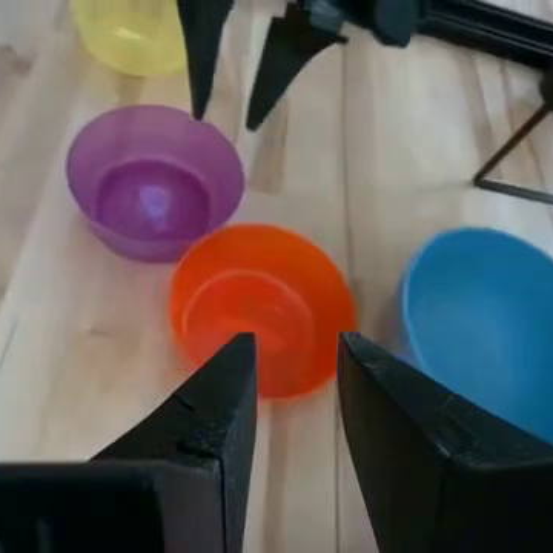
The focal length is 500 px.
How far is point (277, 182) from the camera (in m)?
0.416
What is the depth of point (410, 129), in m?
0.490
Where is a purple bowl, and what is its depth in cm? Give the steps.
Pixel: (155, 168)
Edge pixels: (90, 223), (216, 128)
Size in pixels = sqrt((216 - 90)^2 + (223 - 128)^2) = 158 px
True size: about 11.8 cm
Distance = focal length * true size / size in pixels = 500 * 11.8 / 158 = 37.3 cm
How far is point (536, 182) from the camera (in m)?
0.498
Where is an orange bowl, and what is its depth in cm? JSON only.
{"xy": [257, 284], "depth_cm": 36.0}
